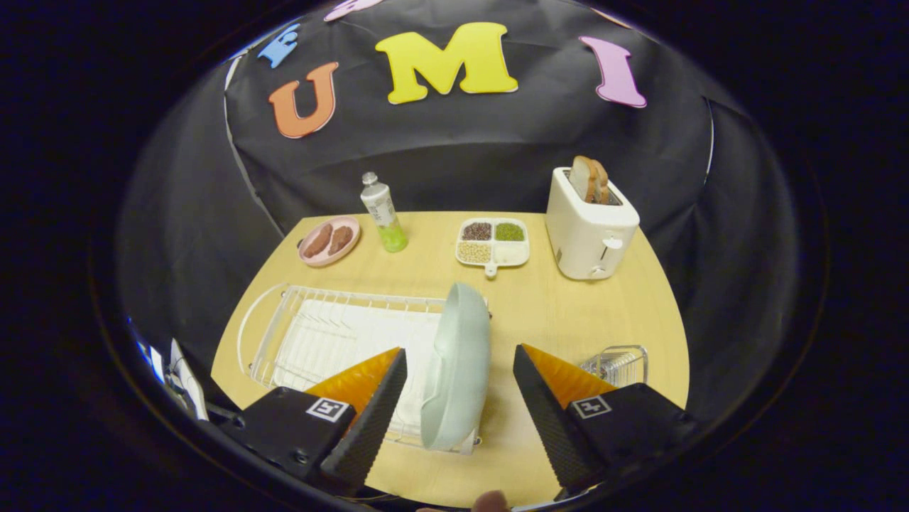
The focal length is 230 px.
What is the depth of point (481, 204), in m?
0.683
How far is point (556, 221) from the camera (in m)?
0.440
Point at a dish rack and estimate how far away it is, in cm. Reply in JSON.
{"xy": [332, 328], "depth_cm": 37.2}
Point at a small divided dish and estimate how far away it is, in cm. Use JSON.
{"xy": [493, 239], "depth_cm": 51.1}
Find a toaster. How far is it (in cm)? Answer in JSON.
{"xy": [591, 230], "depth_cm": 31.8}
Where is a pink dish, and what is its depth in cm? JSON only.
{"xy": [320, 260], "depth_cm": 49.3}
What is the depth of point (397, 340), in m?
0.352
